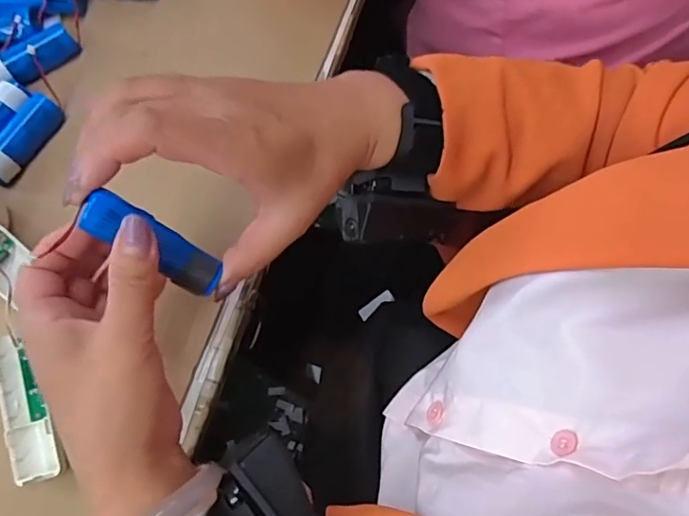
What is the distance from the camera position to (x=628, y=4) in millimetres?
390

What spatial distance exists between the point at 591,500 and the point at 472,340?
8.6 cm

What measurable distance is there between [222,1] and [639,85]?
0.32 metres

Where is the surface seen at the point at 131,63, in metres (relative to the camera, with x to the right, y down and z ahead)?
(-0.172, -0.155, 0.448)

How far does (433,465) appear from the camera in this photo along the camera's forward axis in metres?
0.26

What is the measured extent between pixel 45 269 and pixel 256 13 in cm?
29.6

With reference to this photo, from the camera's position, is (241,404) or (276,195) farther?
(241,404)

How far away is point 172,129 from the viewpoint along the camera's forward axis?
0.774 ft

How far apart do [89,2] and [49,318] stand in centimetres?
32.5

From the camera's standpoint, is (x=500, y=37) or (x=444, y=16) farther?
(x=444, y=16)

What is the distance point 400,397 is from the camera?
352 mm

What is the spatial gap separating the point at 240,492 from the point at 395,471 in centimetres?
10.7

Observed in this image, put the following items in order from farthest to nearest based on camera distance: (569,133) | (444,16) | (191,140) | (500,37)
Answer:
(444,16)
(500,37)
(569,133)
(191,140)

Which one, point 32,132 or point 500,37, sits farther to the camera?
point 500,37

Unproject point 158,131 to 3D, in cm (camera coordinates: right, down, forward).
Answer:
(-7.8, -5.3, 23.2)

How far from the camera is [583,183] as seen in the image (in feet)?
0.88

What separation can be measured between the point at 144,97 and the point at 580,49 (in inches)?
13.08

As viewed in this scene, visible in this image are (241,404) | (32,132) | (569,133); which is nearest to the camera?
(569,133)

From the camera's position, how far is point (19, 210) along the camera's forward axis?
396 mm

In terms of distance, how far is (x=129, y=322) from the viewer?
0.779ft

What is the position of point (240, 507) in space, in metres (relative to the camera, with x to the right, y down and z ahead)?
(-0.051, 0.124, 0.257)

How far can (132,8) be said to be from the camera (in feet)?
1.51

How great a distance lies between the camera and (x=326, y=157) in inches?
10.93
